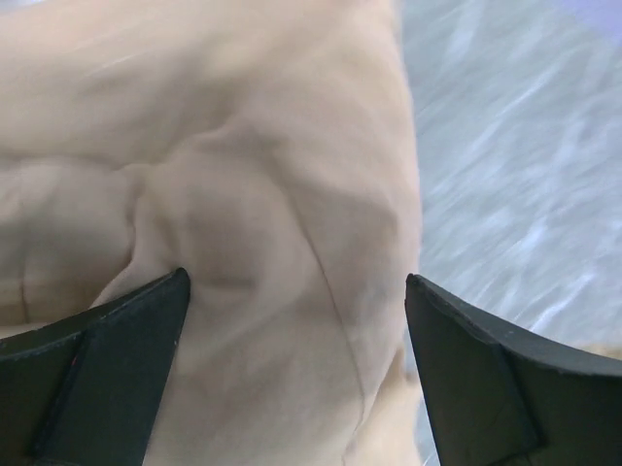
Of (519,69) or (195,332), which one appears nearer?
(195,332)

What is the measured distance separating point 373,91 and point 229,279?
0.10 meters

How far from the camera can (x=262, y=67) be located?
0.485 feet

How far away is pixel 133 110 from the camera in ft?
0.43

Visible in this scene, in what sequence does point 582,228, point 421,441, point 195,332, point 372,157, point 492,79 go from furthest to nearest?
point 582,228 → point 421,441 → point 492,79 → point 372,157 → point 195,332

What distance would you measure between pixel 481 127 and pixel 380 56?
97mm

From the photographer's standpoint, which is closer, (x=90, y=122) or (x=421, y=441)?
(x=90, y=122)

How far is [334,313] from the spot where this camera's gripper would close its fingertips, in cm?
2.8

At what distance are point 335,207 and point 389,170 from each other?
0.115ft

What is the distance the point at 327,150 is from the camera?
15.7 centimetres

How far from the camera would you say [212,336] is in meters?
0.15

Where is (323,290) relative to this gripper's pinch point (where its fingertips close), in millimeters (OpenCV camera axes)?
(12, 6, 13)

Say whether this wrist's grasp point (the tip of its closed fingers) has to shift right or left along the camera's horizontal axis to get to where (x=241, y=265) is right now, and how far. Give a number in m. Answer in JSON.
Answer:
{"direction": "left", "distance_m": 0.020}

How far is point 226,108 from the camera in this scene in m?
0.14

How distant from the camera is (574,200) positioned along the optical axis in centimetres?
31.6

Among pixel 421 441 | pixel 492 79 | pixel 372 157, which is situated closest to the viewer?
pixel 372 157

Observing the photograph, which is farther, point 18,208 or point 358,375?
point 358,375

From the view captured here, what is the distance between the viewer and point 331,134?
158 millimetres

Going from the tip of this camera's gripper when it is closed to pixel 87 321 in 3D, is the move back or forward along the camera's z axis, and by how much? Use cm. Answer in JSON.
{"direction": "back", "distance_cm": 5.8}

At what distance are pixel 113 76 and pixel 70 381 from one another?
0.10 meters

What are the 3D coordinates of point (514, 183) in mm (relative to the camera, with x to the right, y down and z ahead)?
(143, -37, 264)

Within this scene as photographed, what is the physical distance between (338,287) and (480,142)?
142mm

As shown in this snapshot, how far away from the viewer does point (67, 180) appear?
12.4 cm

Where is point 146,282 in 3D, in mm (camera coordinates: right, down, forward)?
(-58, 17, 135)

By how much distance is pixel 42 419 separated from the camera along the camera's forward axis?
0.07 metres

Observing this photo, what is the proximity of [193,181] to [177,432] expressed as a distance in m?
0.10

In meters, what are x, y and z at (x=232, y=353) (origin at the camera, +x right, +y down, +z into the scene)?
(-0.030, 0.047, 0.150)
